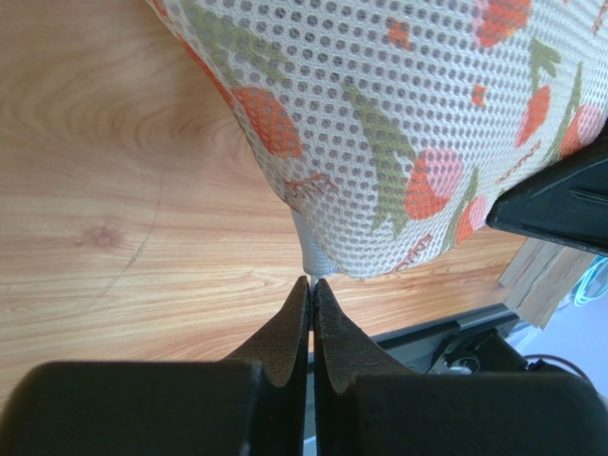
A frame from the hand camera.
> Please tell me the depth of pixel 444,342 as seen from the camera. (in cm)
49.0cm, roughly.
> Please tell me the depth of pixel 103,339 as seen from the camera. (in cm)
20.1cm, roughly.
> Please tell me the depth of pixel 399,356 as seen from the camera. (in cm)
44.1cm, roughly.
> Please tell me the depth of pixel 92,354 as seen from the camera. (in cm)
20.3cm, roughly.
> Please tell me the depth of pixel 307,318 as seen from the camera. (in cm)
10.6cm, roughly.
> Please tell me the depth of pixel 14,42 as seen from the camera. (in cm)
11.7cm, roughly.
